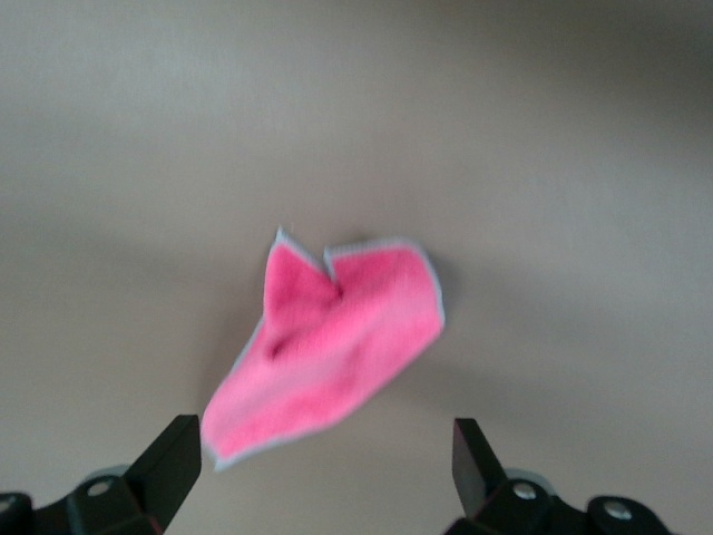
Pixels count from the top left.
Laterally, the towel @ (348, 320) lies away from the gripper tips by 0.4 cm right.
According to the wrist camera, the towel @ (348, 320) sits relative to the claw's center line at 0.9 cm up.
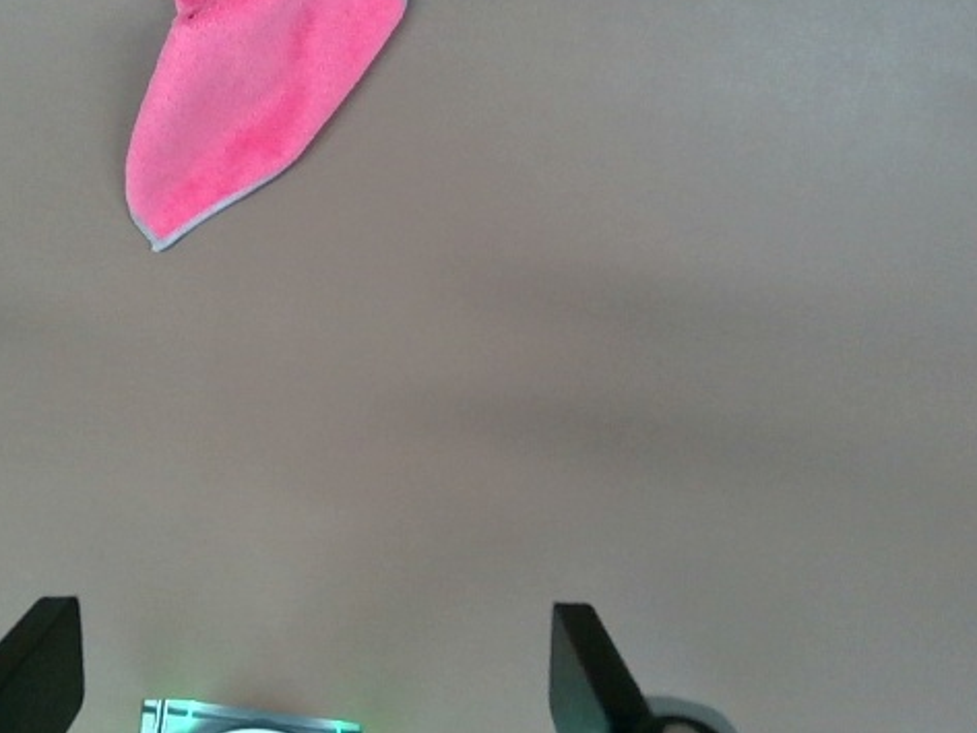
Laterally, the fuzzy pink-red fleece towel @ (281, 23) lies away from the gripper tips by 4.3 cm left.
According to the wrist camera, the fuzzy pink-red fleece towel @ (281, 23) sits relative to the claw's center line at 20.4 cm up.
